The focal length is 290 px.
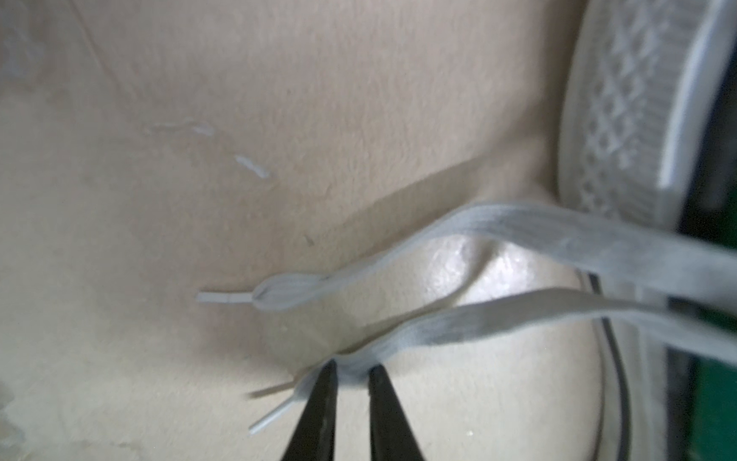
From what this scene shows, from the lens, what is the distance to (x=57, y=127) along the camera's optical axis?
0.215 feet

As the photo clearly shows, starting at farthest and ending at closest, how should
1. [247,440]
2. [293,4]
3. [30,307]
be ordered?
[247,440], [30,307], [293,4]

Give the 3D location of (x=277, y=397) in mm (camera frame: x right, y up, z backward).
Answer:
(-32, -55, -101)

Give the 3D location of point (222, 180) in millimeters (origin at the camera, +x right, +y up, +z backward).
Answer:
(-38, 12, -72)

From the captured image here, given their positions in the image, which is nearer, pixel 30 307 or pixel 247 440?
pixel 30 307

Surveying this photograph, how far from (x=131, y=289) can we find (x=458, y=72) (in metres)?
0.107

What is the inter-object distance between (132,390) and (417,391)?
100mm

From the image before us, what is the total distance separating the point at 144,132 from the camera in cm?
6.7

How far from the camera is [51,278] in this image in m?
0.081

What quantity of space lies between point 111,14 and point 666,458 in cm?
16.4

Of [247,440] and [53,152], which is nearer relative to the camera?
[53,152]

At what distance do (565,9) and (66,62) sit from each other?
113mm

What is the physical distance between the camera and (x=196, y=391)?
9.9 centimetres

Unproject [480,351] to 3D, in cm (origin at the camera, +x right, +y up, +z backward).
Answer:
(3.6, -3.7, -9.6)

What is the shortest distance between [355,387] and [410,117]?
0.275ft

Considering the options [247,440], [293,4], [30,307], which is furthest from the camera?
[247,440]

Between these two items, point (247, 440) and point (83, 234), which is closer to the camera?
point (83, 234)

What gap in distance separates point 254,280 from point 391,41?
0.069m

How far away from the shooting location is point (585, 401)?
0.106m

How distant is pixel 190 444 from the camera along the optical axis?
10.9 centimetres

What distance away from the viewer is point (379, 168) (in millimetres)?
73

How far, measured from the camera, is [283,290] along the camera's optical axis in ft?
0.279

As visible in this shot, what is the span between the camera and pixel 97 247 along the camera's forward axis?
0.078m
